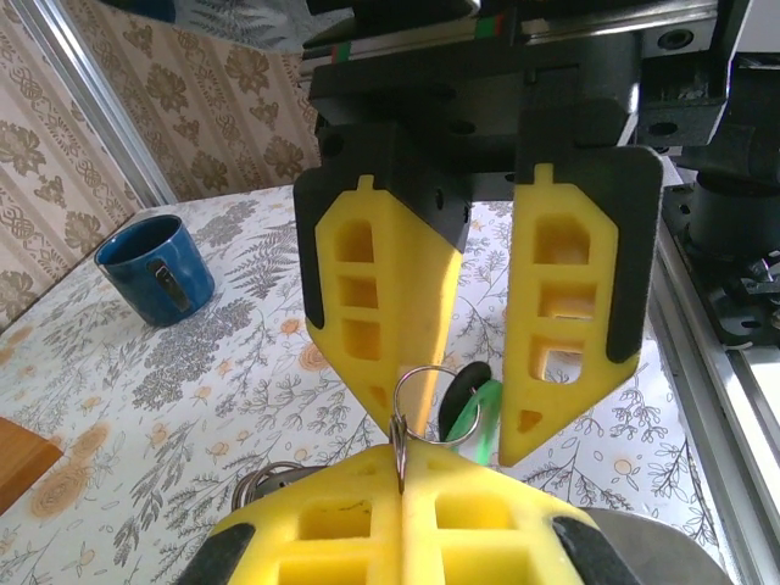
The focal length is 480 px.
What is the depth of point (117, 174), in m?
0.770
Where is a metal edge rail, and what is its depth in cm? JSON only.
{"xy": [726, 435], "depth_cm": 26.5}
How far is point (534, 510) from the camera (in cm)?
6.5
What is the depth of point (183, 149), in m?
0.770
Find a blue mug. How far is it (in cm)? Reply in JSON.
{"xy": [152, 262], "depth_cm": 43.9}
